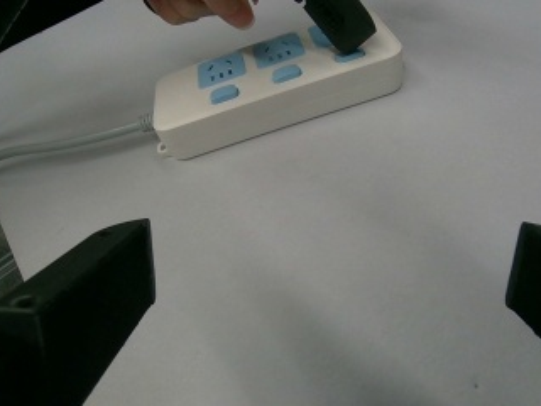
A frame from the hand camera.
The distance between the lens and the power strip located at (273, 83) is 231 mm.
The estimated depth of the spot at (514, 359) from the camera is 129 mm.
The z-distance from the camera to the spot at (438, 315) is 147 mm.
